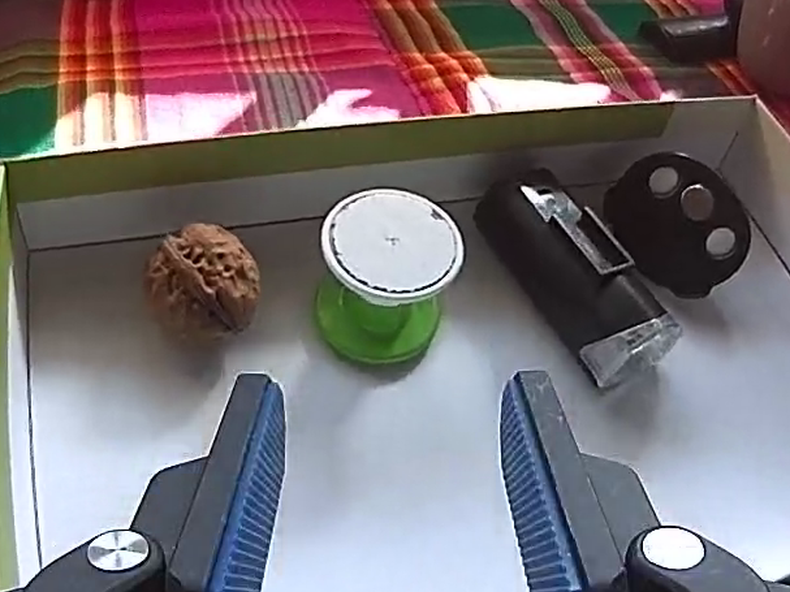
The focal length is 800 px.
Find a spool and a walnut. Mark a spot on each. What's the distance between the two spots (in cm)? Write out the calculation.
Spool: pixel (392, 250), depth ≈ 18.9 cm
Walnut: pixel (197, 280), depth ≈ 18.5 cm
Gap in the image plane ≈ 4.7 cm
Depth gap = 18.9 − 18.5 = 0.4 cm
Total distance = √(gap in the image plane² + depth gap²) = √(4.7² + 0.4²) = 4.7 cm
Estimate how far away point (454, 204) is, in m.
0.245
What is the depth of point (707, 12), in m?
0.376
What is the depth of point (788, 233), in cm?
24.7
